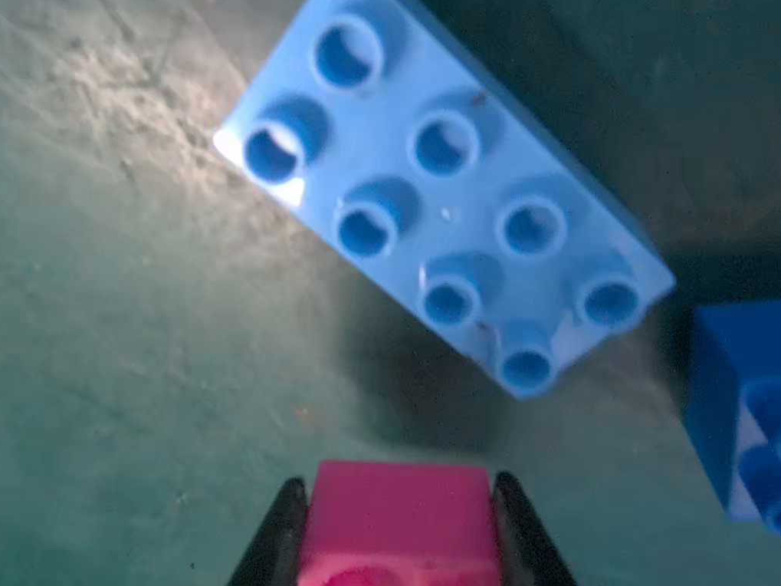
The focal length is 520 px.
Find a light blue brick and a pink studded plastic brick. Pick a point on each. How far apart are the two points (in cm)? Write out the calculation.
Light blue brick: at (375, 129), depth ≈ 6.8 cm
Pink studded plastic brick: at (400, 558), depth ≈ 7.1 cm
Offset across the image ≈ 5.5 cm
Depth offset = 7.1 − 6.8 = 0.3 cm
Distance = √(offset across the image² + depth offset²) = √(5.5² + 0.3²) = 5.5 cm
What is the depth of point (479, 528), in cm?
7.6
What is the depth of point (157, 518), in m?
0.14
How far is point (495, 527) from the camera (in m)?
0.08
